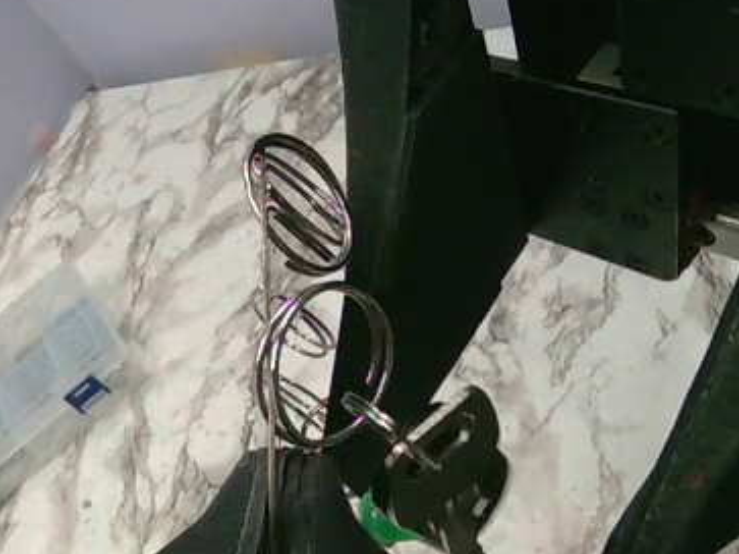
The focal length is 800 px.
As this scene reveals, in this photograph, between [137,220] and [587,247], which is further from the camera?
[137,220]

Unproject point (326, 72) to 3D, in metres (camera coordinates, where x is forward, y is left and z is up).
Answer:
(0.748, 0.040, 0.183)

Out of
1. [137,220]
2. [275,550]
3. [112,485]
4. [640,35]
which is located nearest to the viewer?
[275,550]

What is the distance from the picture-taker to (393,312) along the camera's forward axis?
158 millimetres

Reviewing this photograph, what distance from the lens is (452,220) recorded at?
0.17m

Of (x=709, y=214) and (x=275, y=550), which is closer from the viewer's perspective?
(x=275, y=550)

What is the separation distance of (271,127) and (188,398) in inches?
10.99

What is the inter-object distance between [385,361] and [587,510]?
0.29 metres

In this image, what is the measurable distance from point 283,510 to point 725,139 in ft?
0.34

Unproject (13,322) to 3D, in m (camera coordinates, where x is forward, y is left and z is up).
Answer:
(0.622, 0.285, -0.036)

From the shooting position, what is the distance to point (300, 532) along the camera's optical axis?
97 millimetres

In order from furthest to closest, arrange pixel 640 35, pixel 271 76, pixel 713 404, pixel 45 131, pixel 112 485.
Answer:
1. pixel 45 131
2. pixel 271 76
3. pixel 112 485
4. pixel 640 35
5. pixel 713 404

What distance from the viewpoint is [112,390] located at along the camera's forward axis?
0.57 meters

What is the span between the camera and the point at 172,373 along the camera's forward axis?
0.58 m

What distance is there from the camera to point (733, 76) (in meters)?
0.13

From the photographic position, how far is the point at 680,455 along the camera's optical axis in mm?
119

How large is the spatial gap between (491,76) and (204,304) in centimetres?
48.4

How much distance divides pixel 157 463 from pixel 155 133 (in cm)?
38.3

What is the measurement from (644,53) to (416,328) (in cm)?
6.5

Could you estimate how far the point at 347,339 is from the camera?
158 mm

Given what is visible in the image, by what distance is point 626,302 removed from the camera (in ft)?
1.57

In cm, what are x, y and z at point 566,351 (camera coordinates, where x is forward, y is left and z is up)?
(47.3, -11.5, -4.4)

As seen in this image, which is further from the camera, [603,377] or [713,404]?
[603,377]
